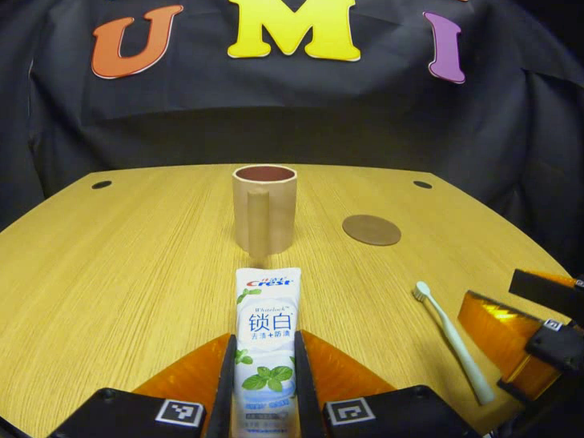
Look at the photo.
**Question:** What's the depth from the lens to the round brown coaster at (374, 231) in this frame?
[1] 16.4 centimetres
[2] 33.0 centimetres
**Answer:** 2

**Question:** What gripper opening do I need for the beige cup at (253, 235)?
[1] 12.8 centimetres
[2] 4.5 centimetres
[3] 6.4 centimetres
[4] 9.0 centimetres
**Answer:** 3

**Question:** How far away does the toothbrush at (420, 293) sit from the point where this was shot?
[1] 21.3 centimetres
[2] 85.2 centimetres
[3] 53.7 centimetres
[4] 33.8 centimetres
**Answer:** 1

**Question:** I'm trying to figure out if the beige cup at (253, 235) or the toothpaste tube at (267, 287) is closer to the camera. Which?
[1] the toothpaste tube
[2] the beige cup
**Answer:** 1

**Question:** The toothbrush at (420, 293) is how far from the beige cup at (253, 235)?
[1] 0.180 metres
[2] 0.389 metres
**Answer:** 1

